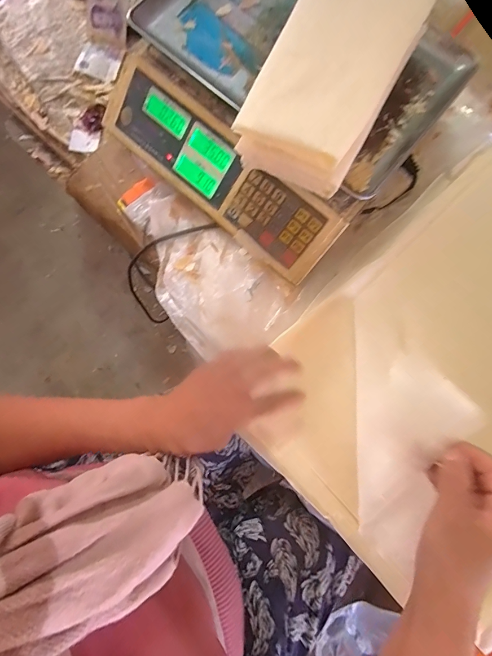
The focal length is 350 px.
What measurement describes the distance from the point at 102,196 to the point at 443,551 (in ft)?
1.81

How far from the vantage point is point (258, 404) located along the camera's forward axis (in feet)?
1.15

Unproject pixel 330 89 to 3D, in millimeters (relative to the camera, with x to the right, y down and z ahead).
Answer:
(76, -213, 307)

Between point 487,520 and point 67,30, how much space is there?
0.81 metres

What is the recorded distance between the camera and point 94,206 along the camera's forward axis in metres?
0.51

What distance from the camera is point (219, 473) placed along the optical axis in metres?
0.50

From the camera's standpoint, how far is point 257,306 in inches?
16.78

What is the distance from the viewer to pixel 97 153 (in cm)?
49.6

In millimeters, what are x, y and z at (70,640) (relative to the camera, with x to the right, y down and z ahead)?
(-75, 133, 158)

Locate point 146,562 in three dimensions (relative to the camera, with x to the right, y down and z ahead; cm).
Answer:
(-5.3, 12.3, 19.4)

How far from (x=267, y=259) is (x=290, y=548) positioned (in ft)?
1.18

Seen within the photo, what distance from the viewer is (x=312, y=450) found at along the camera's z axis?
40.6 centimetres

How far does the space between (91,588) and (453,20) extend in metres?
0.71

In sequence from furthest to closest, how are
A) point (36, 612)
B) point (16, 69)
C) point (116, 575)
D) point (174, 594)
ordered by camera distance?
1. point (16, 69)
2. point (174, 594)
3. point (116, 575)
4. point (36, 612)

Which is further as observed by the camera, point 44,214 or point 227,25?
point 44,214

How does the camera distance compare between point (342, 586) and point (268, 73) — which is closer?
point (268, 73)

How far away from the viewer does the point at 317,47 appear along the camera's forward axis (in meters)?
0.32

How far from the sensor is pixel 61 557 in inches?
6.41

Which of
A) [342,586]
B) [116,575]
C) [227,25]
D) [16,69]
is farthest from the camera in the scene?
[16,69]

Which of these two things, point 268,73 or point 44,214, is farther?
point 44,214

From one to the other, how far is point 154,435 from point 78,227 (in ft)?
2.72

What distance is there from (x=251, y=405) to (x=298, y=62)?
32.1 centimetres

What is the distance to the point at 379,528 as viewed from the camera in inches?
15.52
